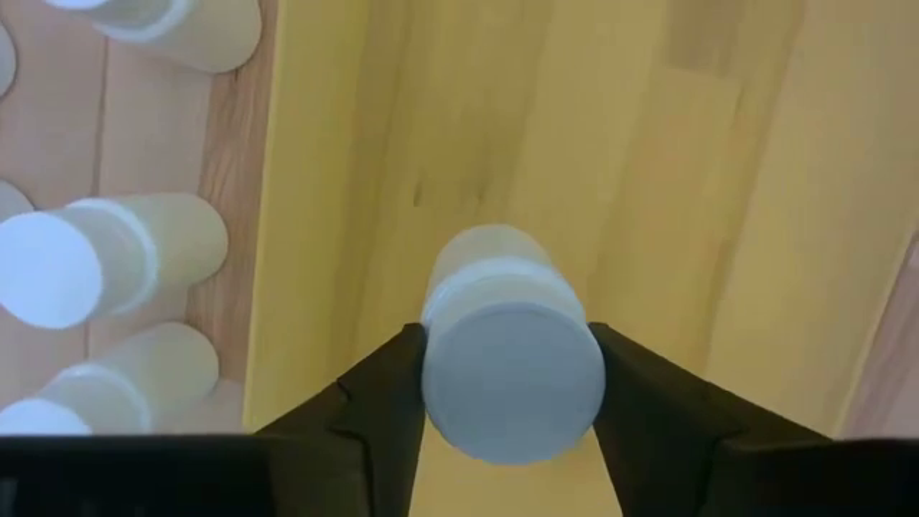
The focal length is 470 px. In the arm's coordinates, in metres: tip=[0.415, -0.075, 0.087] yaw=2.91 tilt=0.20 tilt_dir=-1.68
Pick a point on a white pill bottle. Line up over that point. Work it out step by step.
White pill bottle: pixel (506, 365)
Spot straight below the gripper: (505, 339)
Error right in the image ≈ -0.001 m
Error up in the image ≈ 0.002 m
Image right, in the arm's axes = (cos(yaw), sin(yaw)) = (cos(2.91), sin(2.91)) = (-0.973, 0.230)
Image up, in the arm's axes = (-sin(yaw), cos(yaw)) = (-0.230, -0.973)
Move = error right × image right + error up × image up = -0.001 × (-0.973, 0.230) + 0.002 × (-0.230, -0.973) = (0.001, -0.002) m
Goal = tip + move = (0.415, -0.075) + (0.001, -0.002) = (0.416, -0.077) m
Distance to move = √(0.001² + (-0.002)²) = 0.002 m
Already lined up (within 0.02 m)? 0.002 < 0.02, so yes
